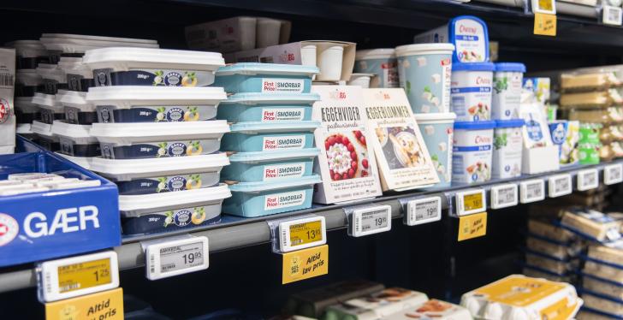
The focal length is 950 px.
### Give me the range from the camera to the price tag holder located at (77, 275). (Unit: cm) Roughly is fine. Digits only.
89

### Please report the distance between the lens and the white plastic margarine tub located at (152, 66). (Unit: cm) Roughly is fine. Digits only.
98

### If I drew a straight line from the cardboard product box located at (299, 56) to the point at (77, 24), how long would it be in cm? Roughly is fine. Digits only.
31

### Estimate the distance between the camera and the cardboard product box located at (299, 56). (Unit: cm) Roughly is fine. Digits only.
111

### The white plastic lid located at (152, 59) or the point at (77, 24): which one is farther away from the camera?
point at (77, 24)

